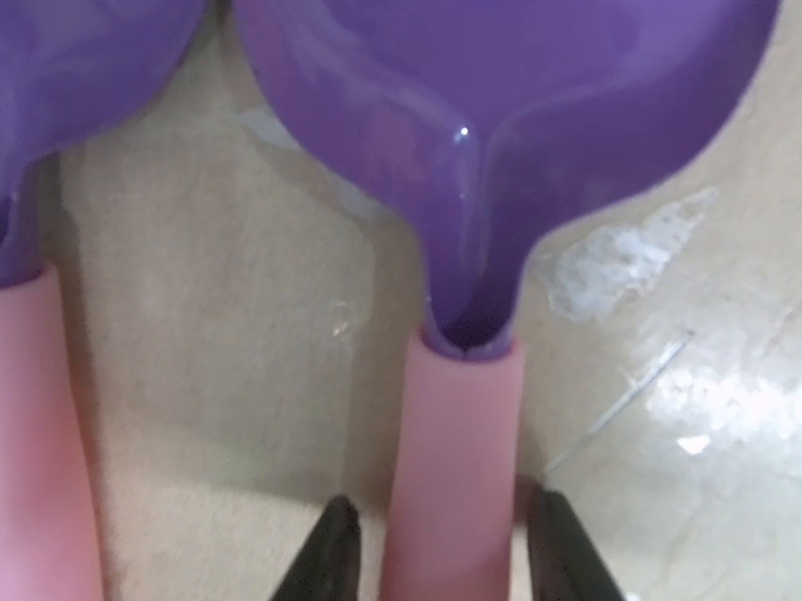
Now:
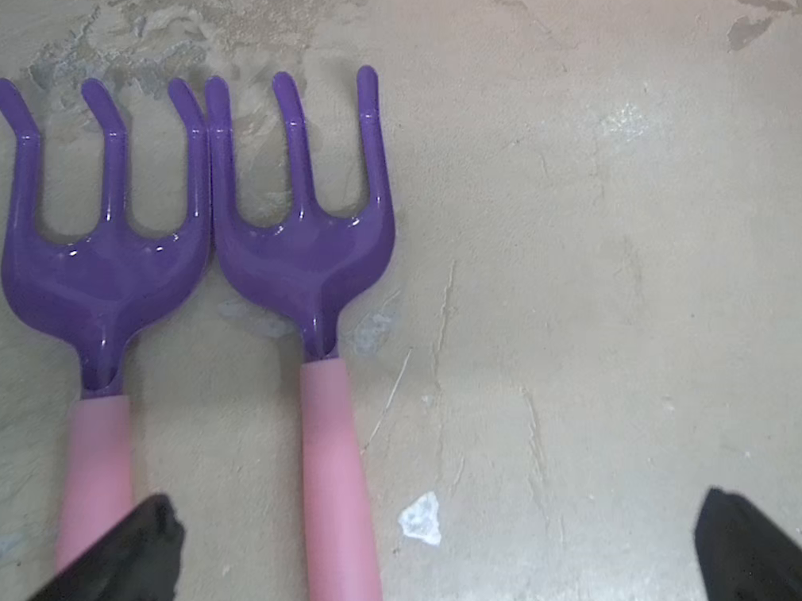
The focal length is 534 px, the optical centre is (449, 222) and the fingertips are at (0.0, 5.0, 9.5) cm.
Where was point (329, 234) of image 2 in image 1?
out of view
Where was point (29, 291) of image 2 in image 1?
out of view
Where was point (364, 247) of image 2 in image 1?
[658, 54]
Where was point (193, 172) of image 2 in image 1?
out of view
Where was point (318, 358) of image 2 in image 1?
[457, 353]
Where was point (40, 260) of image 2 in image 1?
out of view
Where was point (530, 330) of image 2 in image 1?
out of view
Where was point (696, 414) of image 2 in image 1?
out of view
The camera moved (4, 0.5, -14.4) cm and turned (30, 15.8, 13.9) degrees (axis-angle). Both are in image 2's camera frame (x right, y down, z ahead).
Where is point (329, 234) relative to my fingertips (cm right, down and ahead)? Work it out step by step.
Same point in image 1: out of view, so can't triangulate
Depth ≈ 21.8 cm
Right of the camera = (x - centre x) · depth / focal length = (329 - 449) · 21.8 / 534 = -4.9 cm
Down from the camera = (y - centre y) · depth / focal length = (234 - 222) · 21.8 / 534 = 0.5 cm
Offset = (right, down, depth) - fingertips = (-4.9, 0.5, 21.8) - (0.0, 5.0, 9.5) = (-4.9, -4.5, 12.3) cm
Would closing now pinch that exact spot? no
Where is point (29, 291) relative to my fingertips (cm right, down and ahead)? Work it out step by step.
Same point in image 1: out of view, so can't triangulate
Depth ≈ 19.3 cm
Right of the camera ≈ -15.2 cm
Down from the camera ≈ 2.3 cm
Offset = (right, down, depth) - fingertips = (-15.2, 2.3, 19.3) - (0.0, 5.0, 9.5) = (-15.2, -2.7, 9.8) cm
Would closing now pinch that exact spot? no
